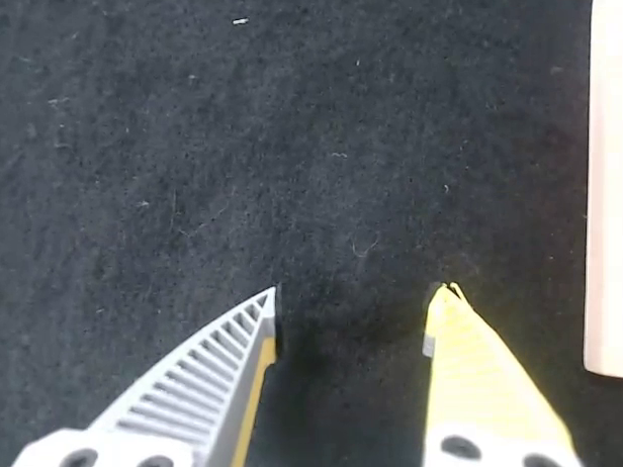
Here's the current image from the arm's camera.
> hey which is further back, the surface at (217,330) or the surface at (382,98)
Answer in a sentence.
That would be the surface at (382,98).
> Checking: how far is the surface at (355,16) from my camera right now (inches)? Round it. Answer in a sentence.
It's about 6 inches away.
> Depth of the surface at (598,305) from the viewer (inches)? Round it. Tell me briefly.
Around 5 inches.
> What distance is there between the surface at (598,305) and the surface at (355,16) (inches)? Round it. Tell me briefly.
Around 4 inches, point to point.
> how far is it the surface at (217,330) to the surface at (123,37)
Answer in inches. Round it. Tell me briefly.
Somewhere around 4 inches.
